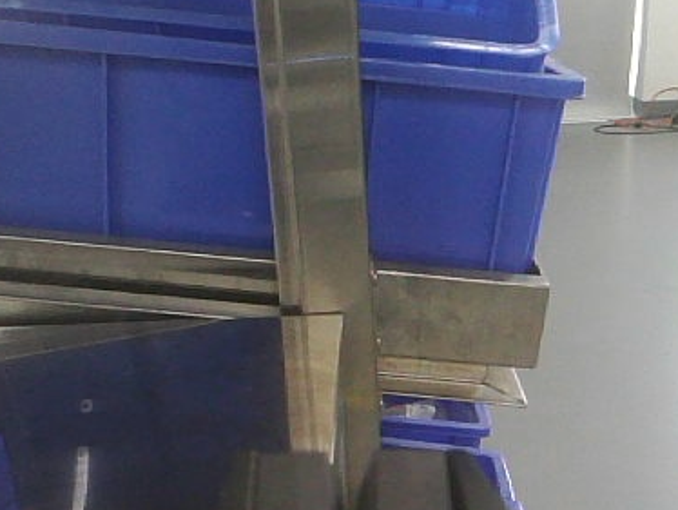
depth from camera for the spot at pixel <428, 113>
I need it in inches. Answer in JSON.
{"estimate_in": 24.3}

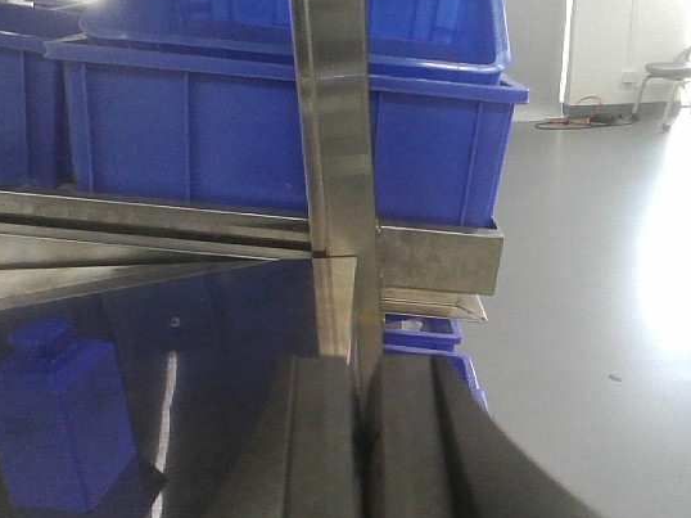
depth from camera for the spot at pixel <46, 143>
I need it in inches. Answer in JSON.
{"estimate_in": 27.5}

